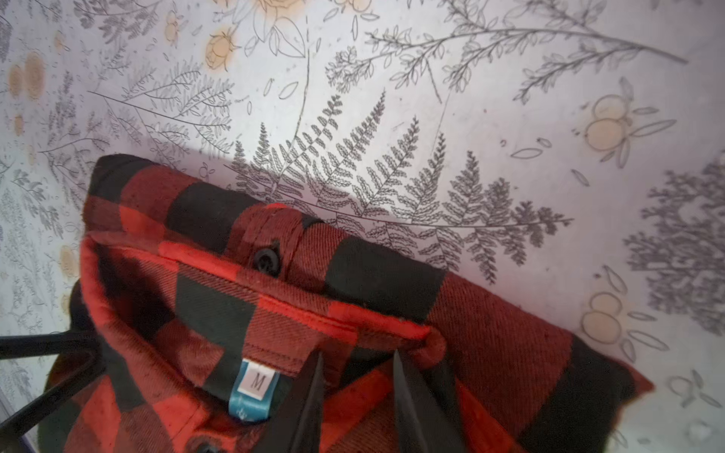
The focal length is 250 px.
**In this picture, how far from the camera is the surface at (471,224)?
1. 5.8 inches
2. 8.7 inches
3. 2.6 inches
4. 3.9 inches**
4. 3.9 inches

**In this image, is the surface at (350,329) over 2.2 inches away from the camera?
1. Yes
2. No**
1. Yes

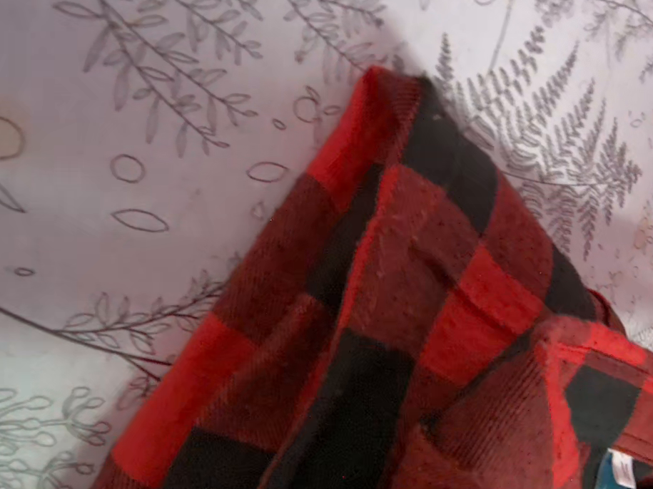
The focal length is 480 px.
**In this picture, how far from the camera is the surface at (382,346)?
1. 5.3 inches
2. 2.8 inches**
1. 5.3 inches

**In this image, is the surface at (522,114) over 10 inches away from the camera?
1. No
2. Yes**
1. No

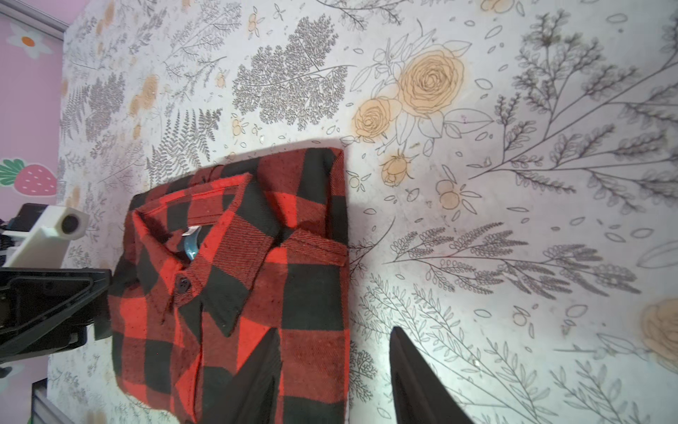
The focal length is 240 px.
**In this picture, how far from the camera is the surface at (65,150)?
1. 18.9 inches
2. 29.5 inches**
1. 18.9 inches

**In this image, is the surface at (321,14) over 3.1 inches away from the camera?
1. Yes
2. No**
1. Yes

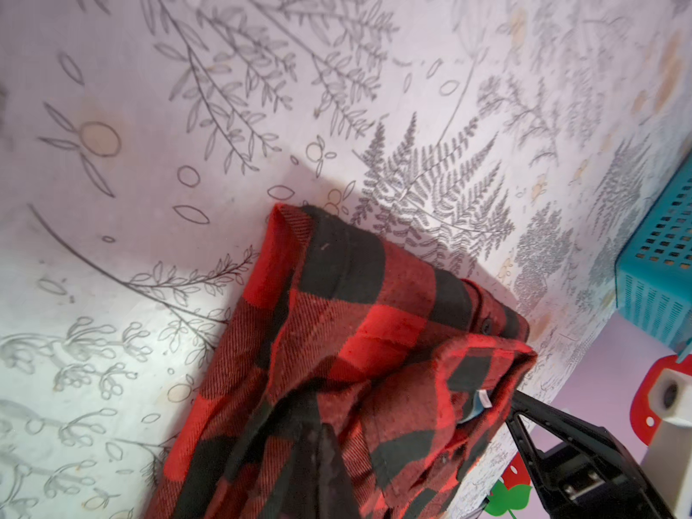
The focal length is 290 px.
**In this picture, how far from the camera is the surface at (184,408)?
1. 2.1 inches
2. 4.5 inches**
2. 4.5 inches

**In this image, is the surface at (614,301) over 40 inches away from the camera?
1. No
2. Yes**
1. No

